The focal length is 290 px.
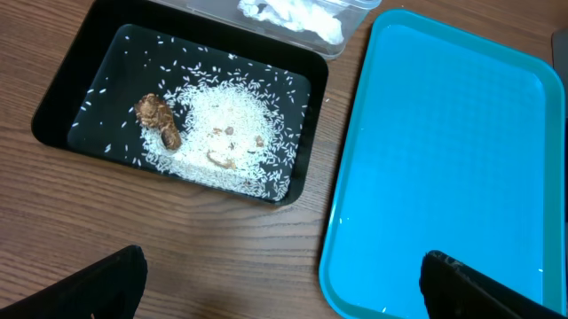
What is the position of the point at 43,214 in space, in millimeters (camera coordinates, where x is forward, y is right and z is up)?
(289, -244, -56)

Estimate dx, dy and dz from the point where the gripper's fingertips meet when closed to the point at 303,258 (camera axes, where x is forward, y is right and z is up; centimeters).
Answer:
(22.5, 2.1, -7.6)

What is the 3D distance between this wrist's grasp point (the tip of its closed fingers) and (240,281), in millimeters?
234

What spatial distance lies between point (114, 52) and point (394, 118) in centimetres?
35.4

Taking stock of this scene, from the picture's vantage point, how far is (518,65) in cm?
43.1

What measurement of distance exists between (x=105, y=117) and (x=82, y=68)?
0.06 meters

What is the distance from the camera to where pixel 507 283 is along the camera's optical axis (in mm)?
349

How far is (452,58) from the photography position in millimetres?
418

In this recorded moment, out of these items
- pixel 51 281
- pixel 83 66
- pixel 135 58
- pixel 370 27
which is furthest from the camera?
pixel 370 27

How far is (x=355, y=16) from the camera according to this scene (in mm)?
310

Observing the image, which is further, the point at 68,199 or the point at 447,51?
the point at 447,51

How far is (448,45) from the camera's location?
423 millimetres

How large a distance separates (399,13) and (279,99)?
0.22 meters

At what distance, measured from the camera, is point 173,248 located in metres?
0.30

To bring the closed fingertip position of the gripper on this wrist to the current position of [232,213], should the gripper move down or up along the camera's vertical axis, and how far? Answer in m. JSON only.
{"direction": "down", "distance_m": 0.025}

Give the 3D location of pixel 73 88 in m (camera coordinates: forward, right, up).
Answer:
(0.304, -0.226, 0.077)

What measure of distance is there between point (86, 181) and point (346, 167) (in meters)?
0.29

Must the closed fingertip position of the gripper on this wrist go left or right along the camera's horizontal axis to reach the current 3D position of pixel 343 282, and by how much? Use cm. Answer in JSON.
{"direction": "right", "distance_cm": 6.6}

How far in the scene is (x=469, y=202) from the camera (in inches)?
14.47

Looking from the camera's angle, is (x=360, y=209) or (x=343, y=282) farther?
(x=360, y=209)

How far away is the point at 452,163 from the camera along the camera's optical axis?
377 mm

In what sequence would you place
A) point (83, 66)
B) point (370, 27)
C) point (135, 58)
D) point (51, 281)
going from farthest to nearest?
point (370, 27), point (135, 58), point (83, 66), point (51, 281)

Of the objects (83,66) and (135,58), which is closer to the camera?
(83,66)

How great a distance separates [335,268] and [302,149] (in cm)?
14.0

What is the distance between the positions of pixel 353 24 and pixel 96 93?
30.2cm

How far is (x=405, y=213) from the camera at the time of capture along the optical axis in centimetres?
35.0

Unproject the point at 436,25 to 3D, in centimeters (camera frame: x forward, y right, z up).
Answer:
(41.2, 21.8, 19.5)
